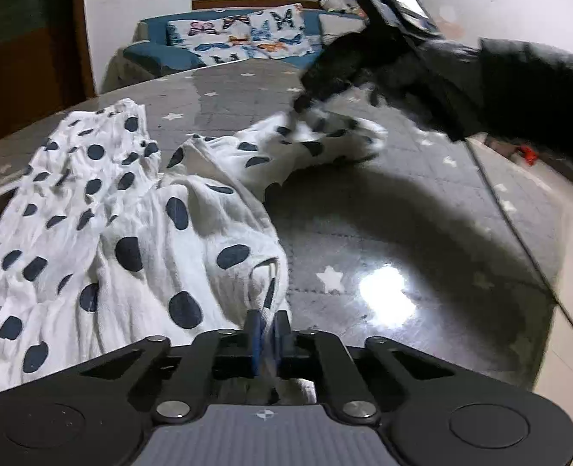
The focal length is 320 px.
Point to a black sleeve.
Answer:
(535,106)

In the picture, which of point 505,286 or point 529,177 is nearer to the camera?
point 505,286

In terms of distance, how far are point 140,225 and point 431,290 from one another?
0.193m

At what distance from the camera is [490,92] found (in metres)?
0.210

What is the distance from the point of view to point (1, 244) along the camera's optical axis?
197 mm

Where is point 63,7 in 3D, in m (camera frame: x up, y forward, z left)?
(1.502, 1.300, 1.417)

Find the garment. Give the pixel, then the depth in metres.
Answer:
(102, 214), 0.223 metres

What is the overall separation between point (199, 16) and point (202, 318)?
2.247 metres

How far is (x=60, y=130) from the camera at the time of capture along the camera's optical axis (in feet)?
1.096

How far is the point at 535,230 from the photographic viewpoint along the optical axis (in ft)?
0.880

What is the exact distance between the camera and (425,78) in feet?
0.787

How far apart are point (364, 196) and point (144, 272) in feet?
0.632

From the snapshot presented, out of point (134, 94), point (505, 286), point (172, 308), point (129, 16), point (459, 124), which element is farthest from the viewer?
point (129, 16)

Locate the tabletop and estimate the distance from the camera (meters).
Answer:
(415,214), 0.265 meters

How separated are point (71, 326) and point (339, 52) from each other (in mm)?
304

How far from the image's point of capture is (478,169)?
0.350 meters

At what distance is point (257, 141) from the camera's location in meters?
0.296

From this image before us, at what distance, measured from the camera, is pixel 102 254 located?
0.164 m

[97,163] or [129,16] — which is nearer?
[97,163]

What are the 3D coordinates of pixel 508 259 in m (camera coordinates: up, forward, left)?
(-0.022, 0.232, -0.197)
